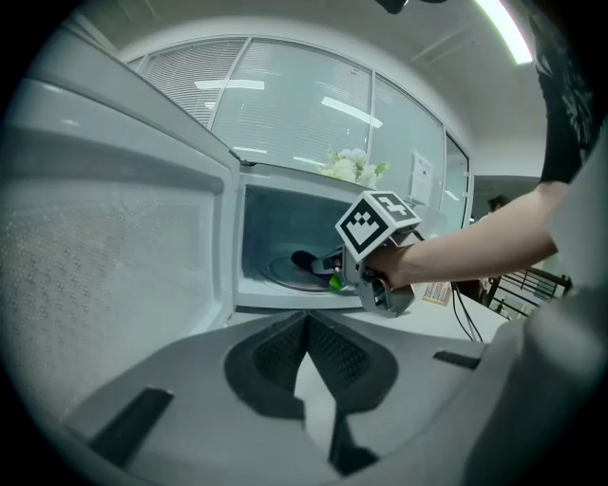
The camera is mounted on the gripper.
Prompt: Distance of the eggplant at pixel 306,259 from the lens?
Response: 35.3 cm.

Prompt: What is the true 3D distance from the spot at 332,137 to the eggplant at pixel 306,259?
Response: 90.2 cm.

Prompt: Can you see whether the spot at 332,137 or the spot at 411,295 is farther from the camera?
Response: The spot at 332,137.

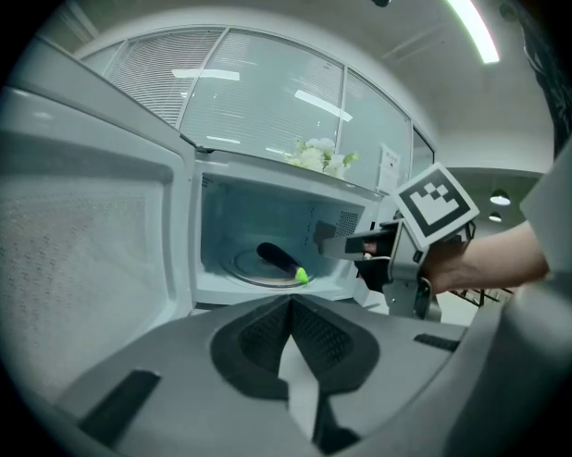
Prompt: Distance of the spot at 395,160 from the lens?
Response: 114.5 cm.

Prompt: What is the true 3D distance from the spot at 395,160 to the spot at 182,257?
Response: 178.0 cm.

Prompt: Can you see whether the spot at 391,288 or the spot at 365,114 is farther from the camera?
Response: The spot at 365,114.

